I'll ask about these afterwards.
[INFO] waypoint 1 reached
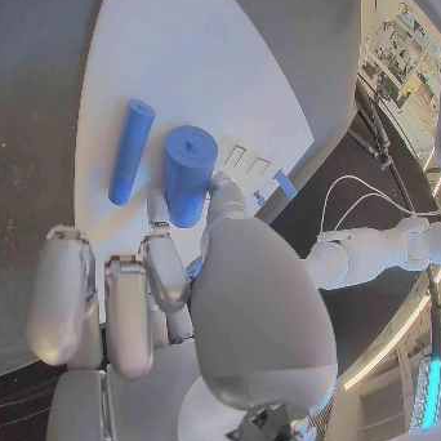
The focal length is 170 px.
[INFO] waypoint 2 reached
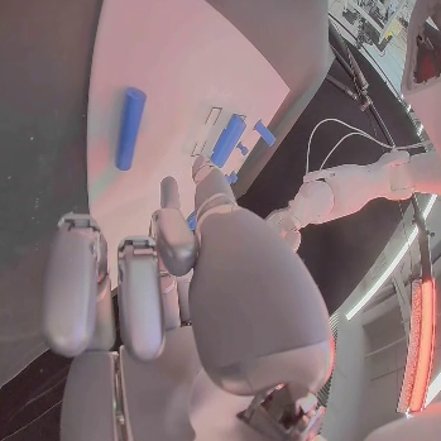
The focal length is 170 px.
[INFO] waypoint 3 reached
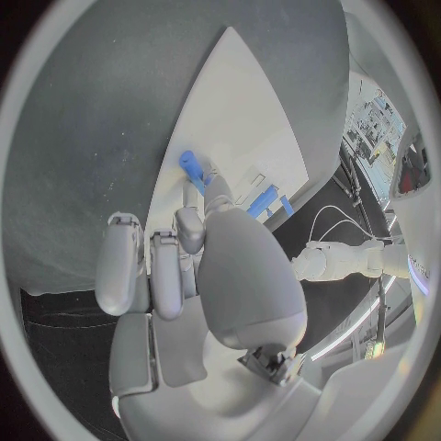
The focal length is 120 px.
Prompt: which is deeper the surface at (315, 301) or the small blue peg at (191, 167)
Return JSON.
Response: {"estimate": "surface at (315, 301)"}

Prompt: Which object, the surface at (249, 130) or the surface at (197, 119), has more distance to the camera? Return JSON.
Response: {"estimate": "surface at (249, 130)"}

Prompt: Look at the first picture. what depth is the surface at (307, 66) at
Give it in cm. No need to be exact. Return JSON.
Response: {"estimate_cm": 15}

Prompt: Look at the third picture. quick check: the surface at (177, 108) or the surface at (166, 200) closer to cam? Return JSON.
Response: {"estimate": "surface at (177, 108)"}

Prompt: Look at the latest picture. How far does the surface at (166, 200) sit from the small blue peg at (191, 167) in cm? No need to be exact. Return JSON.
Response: {"estimate_cm": 5}

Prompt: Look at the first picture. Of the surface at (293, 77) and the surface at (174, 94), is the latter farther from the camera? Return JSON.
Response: {"estimate": false}

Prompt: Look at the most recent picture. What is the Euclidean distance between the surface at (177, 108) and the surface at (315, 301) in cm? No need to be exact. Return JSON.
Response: {"estimate_cm": 114}

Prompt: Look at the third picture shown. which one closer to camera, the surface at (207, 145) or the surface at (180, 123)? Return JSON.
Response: {"estimate": "surface at (180, 123)"}

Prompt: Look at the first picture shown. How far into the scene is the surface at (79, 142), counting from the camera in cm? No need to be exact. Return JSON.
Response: {"estimate_cm": 7}

